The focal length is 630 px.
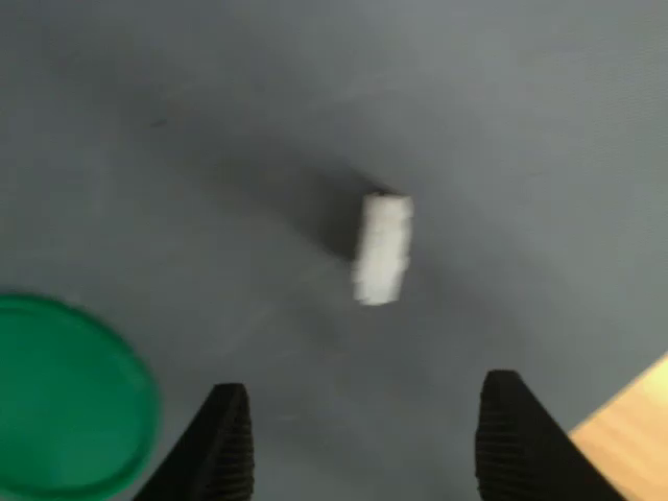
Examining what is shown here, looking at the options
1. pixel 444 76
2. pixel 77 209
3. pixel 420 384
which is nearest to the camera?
pixel 444 76

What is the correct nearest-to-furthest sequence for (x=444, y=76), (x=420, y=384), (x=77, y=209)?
(x=444, y=76) → (x=77, y=209) → (x=420, y=384)

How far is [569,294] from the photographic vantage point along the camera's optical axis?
20.4 cm

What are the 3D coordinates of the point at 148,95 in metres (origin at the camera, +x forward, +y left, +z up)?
(0.184, 0.053, 0.045)

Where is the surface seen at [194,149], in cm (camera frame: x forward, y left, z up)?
(19.0, 4.2, 3.0)

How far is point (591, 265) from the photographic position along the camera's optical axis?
200 mm

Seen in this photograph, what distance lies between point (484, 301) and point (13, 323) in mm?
157

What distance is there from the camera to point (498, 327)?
210 millimetres

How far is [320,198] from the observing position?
19.4cm

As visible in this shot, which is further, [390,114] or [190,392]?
[190,392]

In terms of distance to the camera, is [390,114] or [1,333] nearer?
[390,114]

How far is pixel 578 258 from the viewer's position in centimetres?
19.9

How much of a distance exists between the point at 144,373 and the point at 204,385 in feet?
0.069

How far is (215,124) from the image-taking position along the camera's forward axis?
0.186m

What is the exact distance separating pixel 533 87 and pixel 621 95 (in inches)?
0.96

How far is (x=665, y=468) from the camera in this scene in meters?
0.232

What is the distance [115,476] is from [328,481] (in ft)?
0.466

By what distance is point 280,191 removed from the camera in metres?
0.194

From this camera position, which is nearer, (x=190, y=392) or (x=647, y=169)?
(x=647, y=169)

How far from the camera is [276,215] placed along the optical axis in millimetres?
197

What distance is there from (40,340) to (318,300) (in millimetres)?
96

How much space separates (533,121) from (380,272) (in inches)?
2.42

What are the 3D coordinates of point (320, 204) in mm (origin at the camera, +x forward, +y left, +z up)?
(195, 4, 14)
